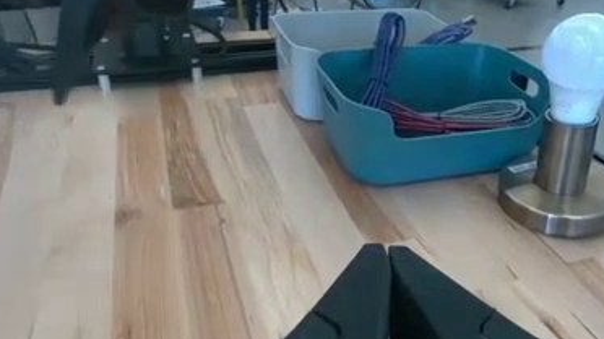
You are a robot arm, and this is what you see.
How far would I have to move to get from the point at x=526, y=80 to the point at x=5, y=242 in a straight line? I need it in inches. A rough figure will do.
18 in

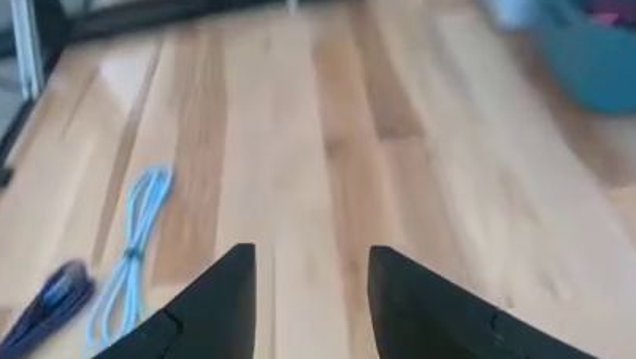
How far would I have to move to get from the point at x=73, y=278 to the point at x=390, y=126 in a straight line? I need it in inches. A rough figure will do.
11 in

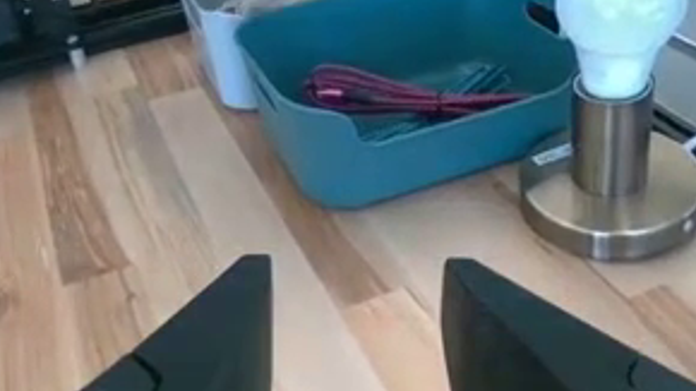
How far would I have to move to get from the point at x=634, y=20 to the point at x=250, y=22 in a straight line? I need it in inches. A rough figure will do.
10 in

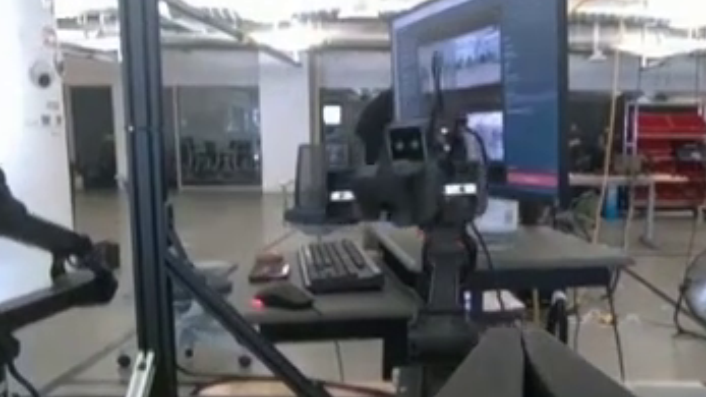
How far would I have to move to get from the point at x=424, y=361 to the point at x=654, y=338 in a straight line? I need it in inches. A rough figure will do.
129 in

